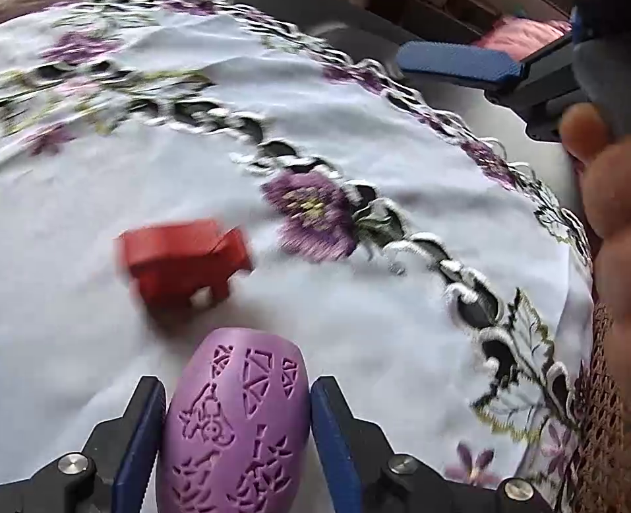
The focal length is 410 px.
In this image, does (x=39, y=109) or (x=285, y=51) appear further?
(x=285, y=51)

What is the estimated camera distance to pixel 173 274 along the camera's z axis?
0.436ft

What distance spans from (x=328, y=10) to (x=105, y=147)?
411 mm

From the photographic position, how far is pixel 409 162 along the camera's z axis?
10.42 inches

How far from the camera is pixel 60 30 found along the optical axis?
0.864ft

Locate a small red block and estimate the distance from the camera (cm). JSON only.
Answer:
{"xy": [182, 265], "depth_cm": 13.2}

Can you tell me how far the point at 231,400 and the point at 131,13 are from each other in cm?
37.7

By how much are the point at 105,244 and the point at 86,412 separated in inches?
2.94

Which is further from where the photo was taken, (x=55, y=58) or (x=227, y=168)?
(x=55, y=58)

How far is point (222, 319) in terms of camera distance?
0.152 metres

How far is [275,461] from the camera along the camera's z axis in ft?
0.292

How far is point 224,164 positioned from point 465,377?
16.1 cm

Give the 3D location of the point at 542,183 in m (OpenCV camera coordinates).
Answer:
(0.214, -0.068, 0.331)

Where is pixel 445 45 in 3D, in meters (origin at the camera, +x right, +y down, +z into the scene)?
(0.062, -0.093, 0.157)

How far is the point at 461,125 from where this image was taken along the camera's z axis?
34.2 cm

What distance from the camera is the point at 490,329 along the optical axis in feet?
0.628

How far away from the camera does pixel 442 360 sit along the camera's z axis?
0.564 ft
